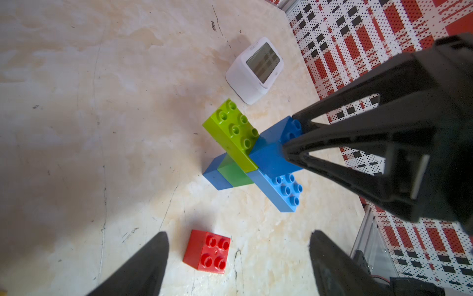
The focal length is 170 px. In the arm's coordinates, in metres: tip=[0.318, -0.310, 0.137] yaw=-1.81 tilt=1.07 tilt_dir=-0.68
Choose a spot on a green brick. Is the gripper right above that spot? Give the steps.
Green brick: pixel (229, 126)
Where the gripper would land: (170, 236)
Error right in the picture ≈ 0.005 m
Error up in the picture ≈ 0.084 m
Picture right, in the arm's axes = (cos(yaw), sin(yaw)) = (cos(-1.81), sin(-1.81)) = (-0.237, -0.972)
Picture up, in the arm's axes = (-sin(yaw), cos(yaw)) = (0.972, -0.237)
Move = error right · picture right + error up · picture up = 0.005 · (-0.237, -0.972) + 0.084 · (0.972, -0.237) = (0.080, -0.025) m
Goal = tip + move = (0.318, -0.310) + (0.080, -0.025) = (0.398, -0.335) m
Distance to move = √(0.080² + (-0.025)²) = 0.084 m
Lined up (within 0.02 m)? 0.084 ≥ 0.02, so no
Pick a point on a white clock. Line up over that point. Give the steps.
White clock: pixel (257, 67)
Where the gripper would land: (170, 236)
Error right in the picture ≈ 0.090 m
Error up in the picture ≈ 0.251 m
Picture right, in the arm's axes = (cos(yaw), sin(yaw)) = (cos(-1.81), sin(-1.81)) = (-0.237, -0.972)
Picture up, in the arm's axes = (-sin(yaw), cos(yaw)) = (0.972, -0.237)
Move = error right · picture right + error up · picture up = 0.090 · (-0.237, -0.972) + 0.251 · (0.972, -0.237) = (0.223, -0.147) m
Goal = tip + move = (0.318, -0.310) + (0.223, -0.147) = (0.541, -0.457) m
Distance to move = √(0.223² + (-0.147)²) = 0.267 m
Lined up to begin with (within 0.02 m)? 0.267 ≥ 0.02, so no
